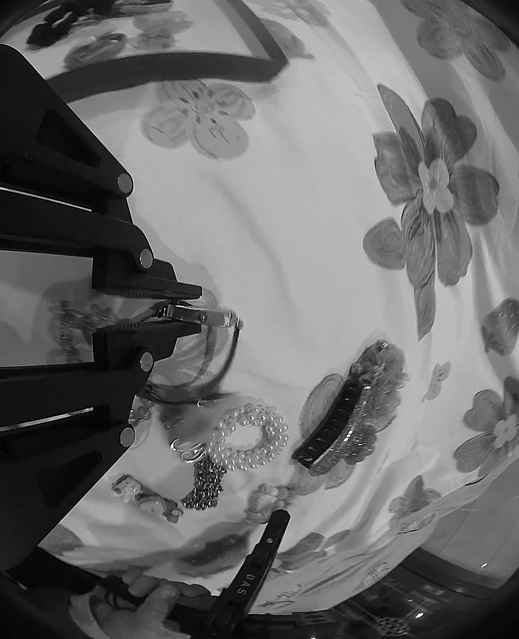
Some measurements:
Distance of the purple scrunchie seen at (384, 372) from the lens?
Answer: 20.3 centimeters
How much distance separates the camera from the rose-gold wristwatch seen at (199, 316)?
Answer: 11.3 centimeters
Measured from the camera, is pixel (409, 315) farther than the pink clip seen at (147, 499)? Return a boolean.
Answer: true
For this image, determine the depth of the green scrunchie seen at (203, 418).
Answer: 13.5 centimeters
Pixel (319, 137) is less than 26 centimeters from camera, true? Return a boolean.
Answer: true
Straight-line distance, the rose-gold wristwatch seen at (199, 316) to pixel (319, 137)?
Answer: 16.6 centimeters
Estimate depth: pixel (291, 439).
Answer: 17.8 centimeters
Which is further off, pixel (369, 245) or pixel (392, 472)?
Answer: pixel (392, 472)
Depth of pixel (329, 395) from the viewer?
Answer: 19.6 centimeters
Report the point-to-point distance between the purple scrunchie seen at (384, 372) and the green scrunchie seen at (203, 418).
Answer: 16.6 centimeters
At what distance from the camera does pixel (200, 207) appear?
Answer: 13.0 centimeters
